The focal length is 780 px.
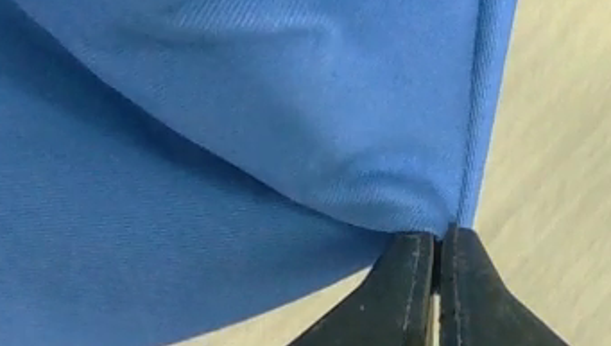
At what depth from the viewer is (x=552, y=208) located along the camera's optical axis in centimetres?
29.2

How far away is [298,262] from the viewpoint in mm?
223

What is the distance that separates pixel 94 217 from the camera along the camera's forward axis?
0.23m

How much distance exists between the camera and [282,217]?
220 millimetres

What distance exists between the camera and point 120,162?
8.74 inches

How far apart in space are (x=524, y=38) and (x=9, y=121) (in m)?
0.17

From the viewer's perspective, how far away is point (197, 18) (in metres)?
0.16

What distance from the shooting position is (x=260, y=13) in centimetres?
16.3

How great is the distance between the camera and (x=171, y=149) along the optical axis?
0.721ft

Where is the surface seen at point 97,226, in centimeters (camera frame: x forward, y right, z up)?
(22.6, -5.5, -1.4)

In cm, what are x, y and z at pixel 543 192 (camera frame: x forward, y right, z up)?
(28.9, 9.2, -0.8)

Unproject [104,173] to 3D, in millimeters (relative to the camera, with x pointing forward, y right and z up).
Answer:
(223, -53, 0)

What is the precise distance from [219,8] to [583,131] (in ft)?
0.57

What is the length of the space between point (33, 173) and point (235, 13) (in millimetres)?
90

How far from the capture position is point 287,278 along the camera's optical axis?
8.88 inches
